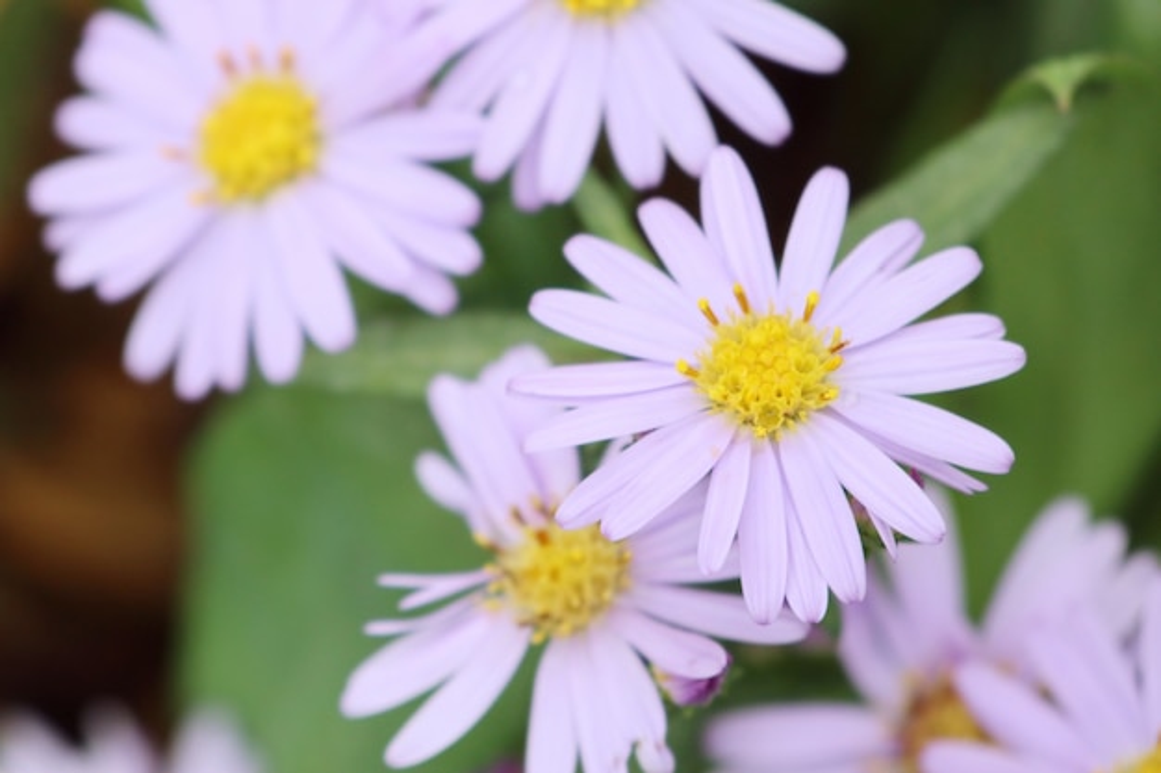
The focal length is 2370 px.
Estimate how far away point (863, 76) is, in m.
0.20
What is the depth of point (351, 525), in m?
0.18
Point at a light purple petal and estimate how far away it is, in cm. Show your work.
Location: (713, 614)
Endpoints: (627, 594), (805, 634)
Apparent size = sqrt((805 - 627)^2 + (634 - 594)^2) = 182 px
Actual size: about 1.0 cm
Depth = focal length * actual size / apparent size = 2370 * 1.0 / 182 = 13.0 cm
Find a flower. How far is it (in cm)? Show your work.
Location: (772, 386)
Endpoints: (535, 316), (1009, 449)
Apparent size = sqrt((1009 - 535)^2 + (449 - 316)^2) = 492 px
Actual size: about 2.7 cm
Depth = focal length * actual size / apparent size = 2370 * 2.7 / 492 = 13.0 cm
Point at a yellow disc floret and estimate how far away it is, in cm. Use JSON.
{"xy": [766, 367], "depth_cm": 13.1}
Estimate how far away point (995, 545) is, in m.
0.17
